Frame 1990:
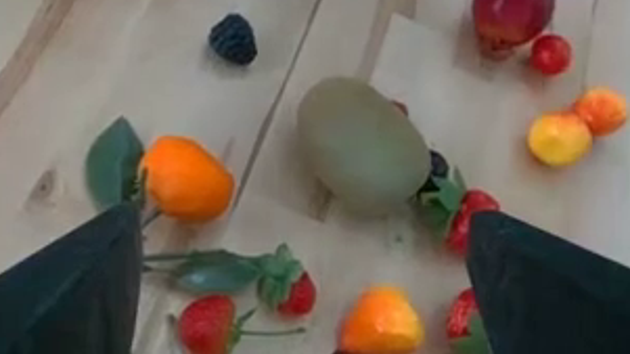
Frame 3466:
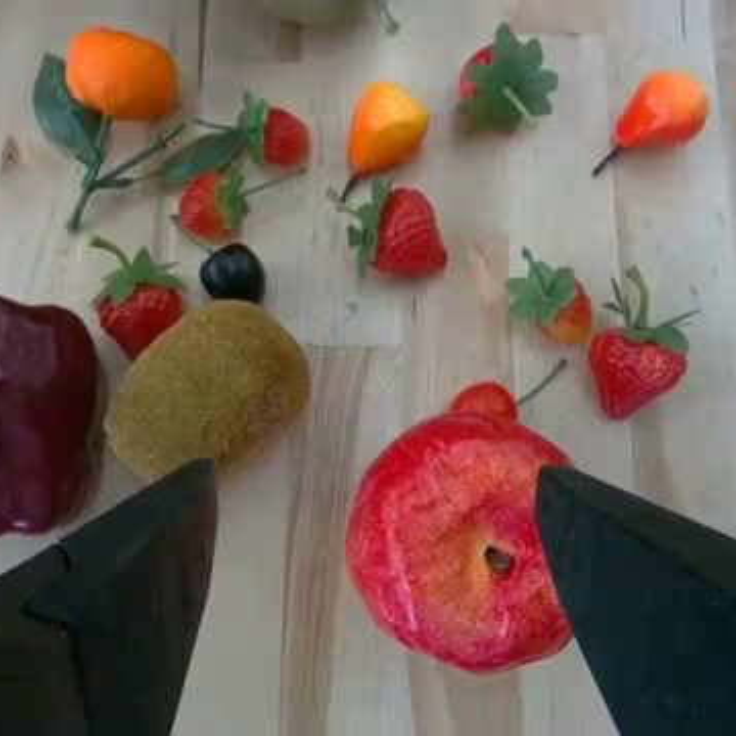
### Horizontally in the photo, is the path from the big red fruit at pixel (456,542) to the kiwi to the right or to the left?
Left

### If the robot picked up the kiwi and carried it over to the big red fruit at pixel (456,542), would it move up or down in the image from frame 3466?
Down

